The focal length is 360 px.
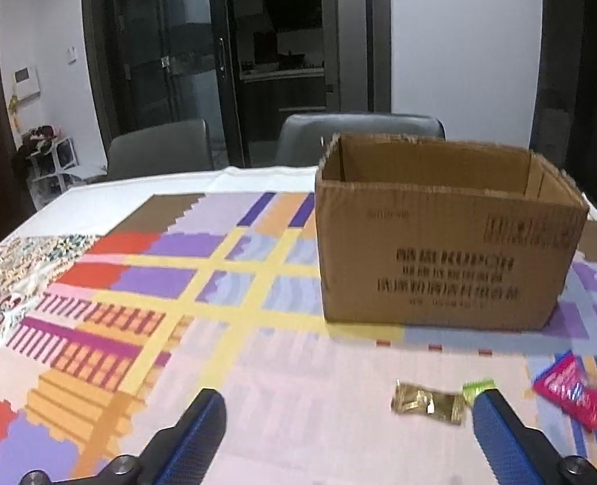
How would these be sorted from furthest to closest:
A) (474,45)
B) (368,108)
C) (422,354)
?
(368,108)
(474,45)
(422,354)

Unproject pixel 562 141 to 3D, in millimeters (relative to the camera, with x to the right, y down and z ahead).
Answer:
(2479, -1108, 2671)

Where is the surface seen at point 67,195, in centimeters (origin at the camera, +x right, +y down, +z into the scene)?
(-73.4, -17.5, 95.3)

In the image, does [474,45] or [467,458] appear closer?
[467,458]

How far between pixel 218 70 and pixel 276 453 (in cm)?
166.2

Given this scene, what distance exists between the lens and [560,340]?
0.281m

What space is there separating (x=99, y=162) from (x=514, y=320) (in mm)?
2216

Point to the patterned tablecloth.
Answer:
(169, 309)

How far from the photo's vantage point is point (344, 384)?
0.933 feet

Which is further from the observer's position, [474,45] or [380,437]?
[474,45]

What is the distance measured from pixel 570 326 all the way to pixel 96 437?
49.8 cm

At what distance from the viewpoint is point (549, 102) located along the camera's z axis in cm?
277.4

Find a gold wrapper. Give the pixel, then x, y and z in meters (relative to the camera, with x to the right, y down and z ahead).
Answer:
(429,399), at (0.103, 0.124, 0.249)

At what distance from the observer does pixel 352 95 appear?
1514mm

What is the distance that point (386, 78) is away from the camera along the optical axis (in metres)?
1.281

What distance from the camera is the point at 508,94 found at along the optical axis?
1.146 m

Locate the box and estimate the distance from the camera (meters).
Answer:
(446, 245), 0.270 meters

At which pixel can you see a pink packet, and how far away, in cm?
(570, 390), 21.2 cm

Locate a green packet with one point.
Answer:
(478, 388)

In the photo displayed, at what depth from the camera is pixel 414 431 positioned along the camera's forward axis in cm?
23.4

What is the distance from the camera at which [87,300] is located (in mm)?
443

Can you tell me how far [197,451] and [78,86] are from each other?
7.392 feet
